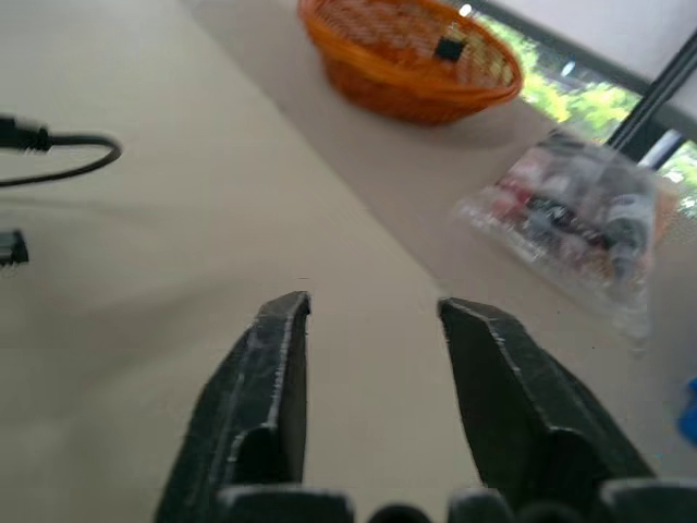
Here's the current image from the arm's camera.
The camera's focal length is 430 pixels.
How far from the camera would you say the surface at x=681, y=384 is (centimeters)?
Around 31.4 centimeters.
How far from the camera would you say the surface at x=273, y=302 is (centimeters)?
Around 8.8 centimeters.
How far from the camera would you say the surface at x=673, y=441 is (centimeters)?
Around 28.4 centimeters.
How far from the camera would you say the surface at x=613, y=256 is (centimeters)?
Around 33.9 centimeters.
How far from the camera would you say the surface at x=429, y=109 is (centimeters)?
Around 44.0 centimeters.
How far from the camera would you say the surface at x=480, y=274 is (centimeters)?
Around 34.6 centimeters.
